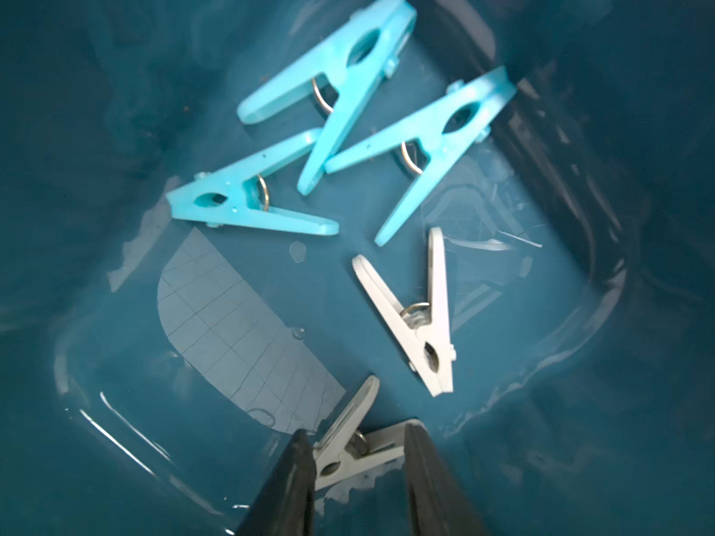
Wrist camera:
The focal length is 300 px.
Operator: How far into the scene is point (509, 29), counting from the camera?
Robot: 8.5 centimetres
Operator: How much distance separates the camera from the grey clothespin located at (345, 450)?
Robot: 12.3 centimetres
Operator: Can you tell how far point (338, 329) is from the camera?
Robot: 11.8 centimetres
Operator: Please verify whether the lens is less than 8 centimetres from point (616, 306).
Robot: No
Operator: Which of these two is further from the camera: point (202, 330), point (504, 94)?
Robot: Point (202, 330)
